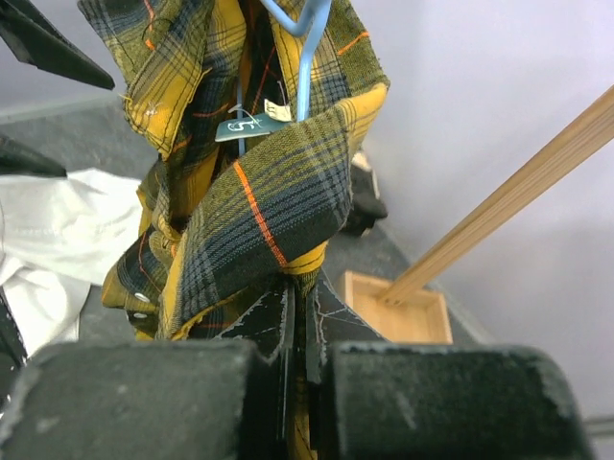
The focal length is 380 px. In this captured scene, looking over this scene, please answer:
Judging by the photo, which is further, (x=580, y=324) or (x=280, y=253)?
(x=580, y=324)

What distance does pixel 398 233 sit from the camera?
0.89m

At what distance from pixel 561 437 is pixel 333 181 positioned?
0.278ft

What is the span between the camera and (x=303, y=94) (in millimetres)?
121

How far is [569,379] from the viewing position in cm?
75.5

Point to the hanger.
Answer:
(305, 67)

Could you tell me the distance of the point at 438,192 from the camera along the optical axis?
77.6 cm

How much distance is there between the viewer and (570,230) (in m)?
0.64

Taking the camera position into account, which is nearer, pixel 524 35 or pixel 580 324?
pixel 524 35

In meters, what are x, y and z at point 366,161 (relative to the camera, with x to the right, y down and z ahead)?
(0.127, -0.150, 0.807)

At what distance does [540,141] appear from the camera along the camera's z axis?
61.1 centimetres

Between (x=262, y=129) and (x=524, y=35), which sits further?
(x=524, y=35)

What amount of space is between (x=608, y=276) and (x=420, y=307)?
0.34 metres

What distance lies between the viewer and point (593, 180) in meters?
0.58

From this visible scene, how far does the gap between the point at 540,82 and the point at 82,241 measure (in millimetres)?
763

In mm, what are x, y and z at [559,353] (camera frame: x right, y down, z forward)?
(508, 245, 744)

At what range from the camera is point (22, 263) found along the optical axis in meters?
0.54

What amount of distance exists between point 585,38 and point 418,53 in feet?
0.86
